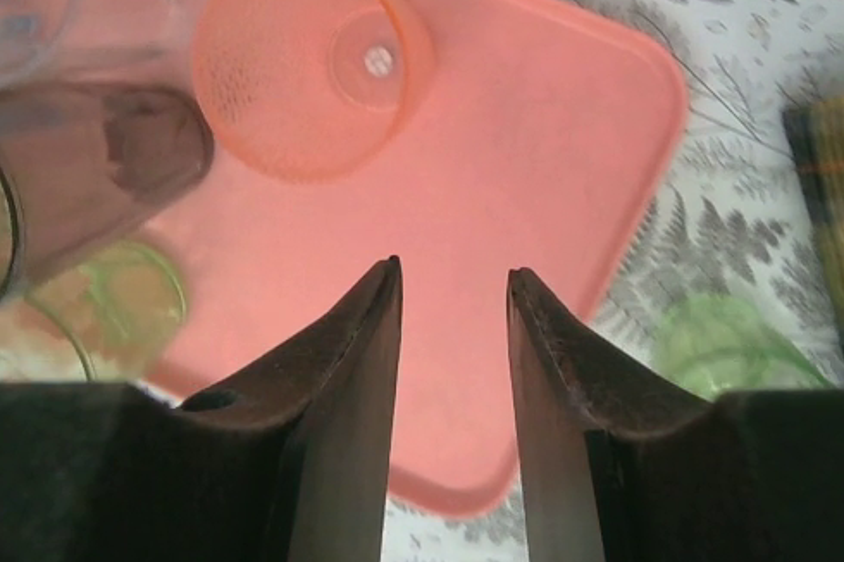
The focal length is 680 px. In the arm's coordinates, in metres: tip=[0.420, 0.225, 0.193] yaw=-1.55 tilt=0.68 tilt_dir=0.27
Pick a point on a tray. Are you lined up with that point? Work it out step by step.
Tray: pixel (508, 161)
Spot straight below the gripper: (533, 156)
Error right in the picture ~ -0.012 m
Error up in the picture ~ -0.002 m
Picture right, in the arm's axes = (cos(yaw), sin(yaw)) = (cos(-1.55), sin(-1.55)) = (0.021, -1.000)
Picture up, in the arm's axes = (-sin(yaw), cos(yaw)) = (1.000, 0.021)
Move = error right * picture right + error up * picture up = -0.012 * (0.021, -1.000) + (-0.002) * (1.000, 0.021) = (-0.002, 0.012) m
New position = tip + move = (0.420, 0.225) + (-0.002, 0.012) = (0.418, 0.237) m
Length of the move = sqrt((-0.002)**2 + 0.012**2) = 0.012 m
Lined up (within 0.02 m)? 0.012 < 0.02, so yes
